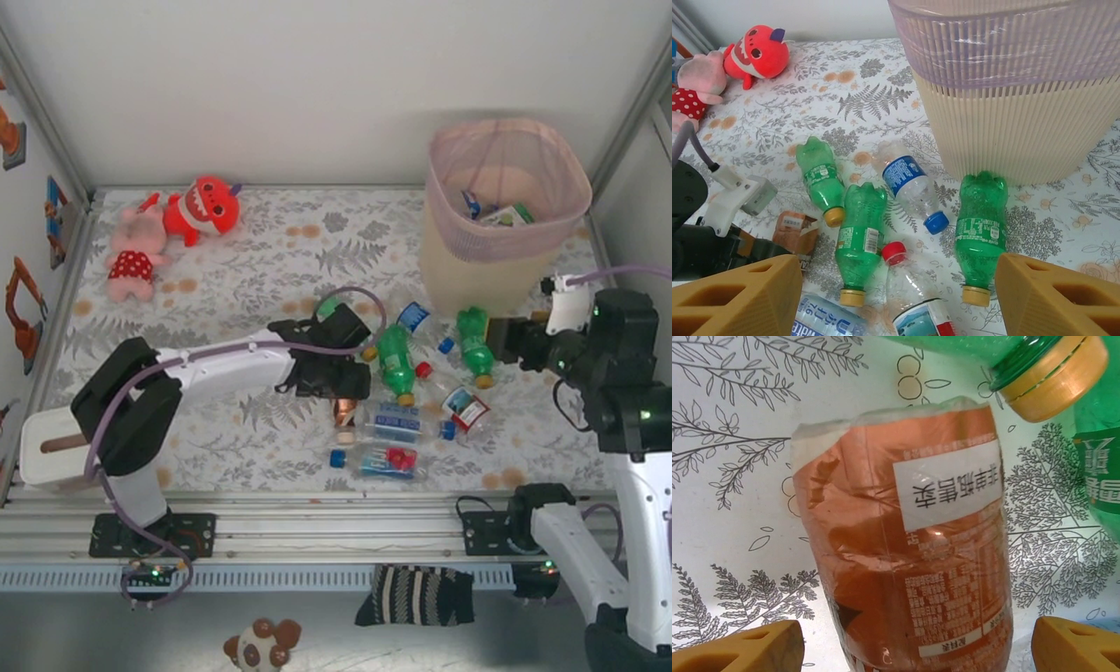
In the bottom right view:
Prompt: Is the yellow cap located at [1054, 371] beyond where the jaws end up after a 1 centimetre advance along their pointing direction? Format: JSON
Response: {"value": true}

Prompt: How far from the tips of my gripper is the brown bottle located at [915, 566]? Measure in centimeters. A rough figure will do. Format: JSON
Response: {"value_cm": 4}

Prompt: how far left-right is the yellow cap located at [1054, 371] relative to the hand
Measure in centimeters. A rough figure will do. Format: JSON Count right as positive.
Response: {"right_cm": 4}

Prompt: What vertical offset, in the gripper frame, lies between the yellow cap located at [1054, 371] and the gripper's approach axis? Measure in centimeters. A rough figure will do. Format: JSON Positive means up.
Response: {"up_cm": 7}

